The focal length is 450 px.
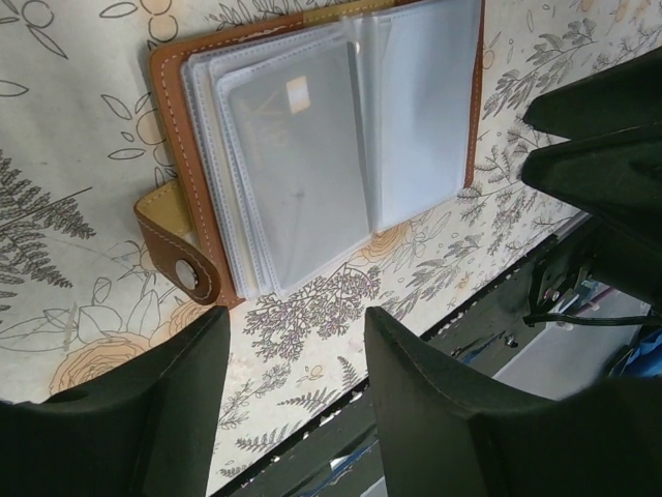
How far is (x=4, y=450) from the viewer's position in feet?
0.133

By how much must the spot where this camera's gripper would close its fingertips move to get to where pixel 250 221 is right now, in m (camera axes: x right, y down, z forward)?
(-0.019, -0.030, 0.014)

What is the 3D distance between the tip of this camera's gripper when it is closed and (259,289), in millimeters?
37

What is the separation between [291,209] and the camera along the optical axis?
172mm

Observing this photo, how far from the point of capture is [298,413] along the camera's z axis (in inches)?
10.11

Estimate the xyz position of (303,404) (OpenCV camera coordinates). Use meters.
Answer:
(-0.016, 0.090, 0.256)

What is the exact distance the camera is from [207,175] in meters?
0.151

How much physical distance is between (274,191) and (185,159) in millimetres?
34

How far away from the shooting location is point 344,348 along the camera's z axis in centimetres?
25.8

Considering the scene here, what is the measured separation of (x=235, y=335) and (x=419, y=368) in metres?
0.126

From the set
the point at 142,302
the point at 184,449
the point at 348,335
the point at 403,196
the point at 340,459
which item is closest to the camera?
the point at 184,449

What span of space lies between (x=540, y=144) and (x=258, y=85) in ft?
0.747

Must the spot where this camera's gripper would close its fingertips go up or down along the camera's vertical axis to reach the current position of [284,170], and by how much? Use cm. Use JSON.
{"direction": "up", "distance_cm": 4.9}

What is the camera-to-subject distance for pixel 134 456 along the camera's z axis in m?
0.065

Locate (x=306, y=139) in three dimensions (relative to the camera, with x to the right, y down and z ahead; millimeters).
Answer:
(-9, -40, 163)

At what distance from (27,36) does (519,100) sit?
0.244 meters

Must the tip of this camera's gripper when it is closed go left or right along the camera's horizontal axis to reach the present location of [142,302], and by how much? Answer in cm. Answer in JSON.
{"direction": "left", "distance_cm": 6.0}

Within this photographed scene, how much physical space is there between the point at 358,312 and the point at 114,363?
131 millimetres

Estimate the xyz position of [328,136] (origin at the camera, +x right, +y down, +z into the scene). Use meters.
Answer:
(-0.001, -0.043, 0.169)

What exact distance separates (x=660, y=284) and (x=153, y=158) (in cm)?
40.8

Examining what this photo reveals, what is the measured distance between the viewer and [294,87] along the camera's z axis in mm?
151

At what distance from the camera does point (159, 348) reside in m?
0.101

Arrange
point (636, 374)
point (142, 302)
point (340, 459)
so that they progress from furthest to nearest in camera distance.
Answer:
point (636, 374) → point (340, 459) → point (142, 302)

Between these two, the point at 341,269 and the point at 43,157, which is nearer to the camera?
the point at 43,157

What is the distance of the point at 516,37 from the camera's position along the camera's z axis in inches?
9.36

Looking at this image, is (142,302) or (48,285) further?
(142,302)
